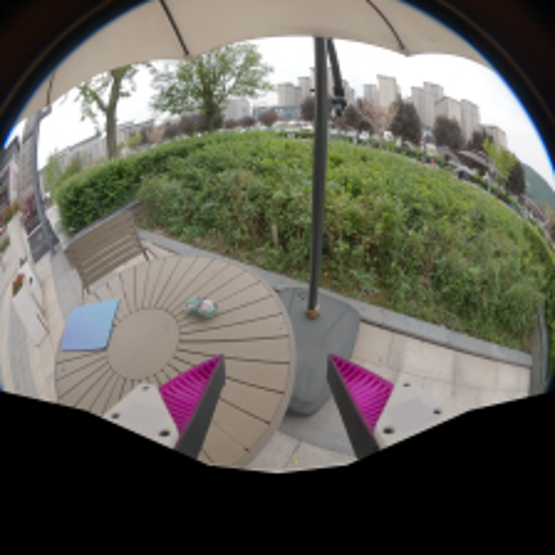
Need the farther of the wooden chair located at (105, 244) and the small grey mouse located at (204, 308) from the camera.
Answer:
wooden chair
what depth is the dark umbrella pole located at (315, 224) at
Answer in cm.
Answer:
91.2
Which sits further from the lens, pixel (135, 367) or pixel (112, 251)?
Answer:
pixel (112, 251)
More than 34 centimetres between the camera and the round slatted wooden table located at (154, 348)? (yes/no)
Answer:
yes
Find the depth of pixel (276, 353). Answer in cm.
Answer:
46.9
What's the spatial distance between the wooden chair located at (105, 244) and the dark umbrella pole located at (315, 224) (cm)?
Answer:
117.9
